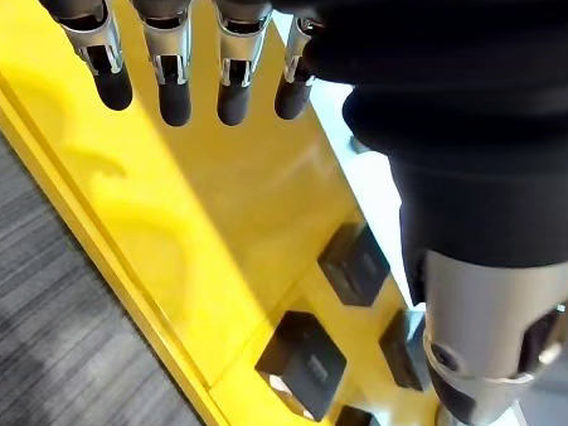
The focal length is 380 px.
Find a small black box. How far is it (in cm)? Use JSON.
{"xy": [302, 366], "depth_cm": 46.7}
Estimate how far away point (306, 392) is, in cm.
46.3
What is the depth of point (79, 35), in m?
0.128
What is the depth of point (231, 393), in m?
0.444
